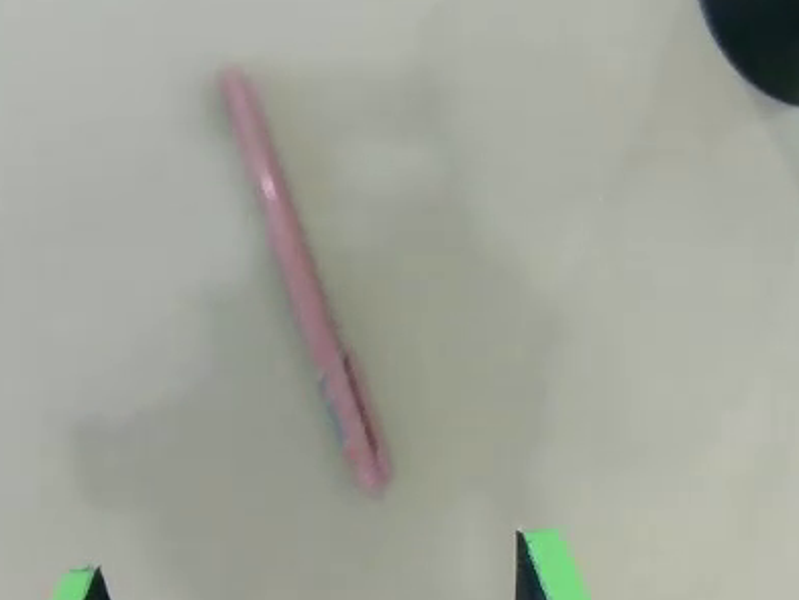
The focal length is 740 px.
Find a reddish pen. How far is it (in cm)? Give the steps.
Location: (341, 376)
Opposite edges: (229, 69), (379, 490)
Size in pixels = sqrt((379 - 229)^2 + (490 - 69)^2) = 447 px
Physical size ≈ 14.5 cm
Distance from the camera = focal length * physical size / size in pixels = 740 * 14.5 / 447 = 24.0 cm
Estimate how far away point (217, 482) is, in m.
0.246
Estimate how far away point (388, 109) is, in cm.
22.2
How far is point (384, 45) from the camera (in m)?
0.218
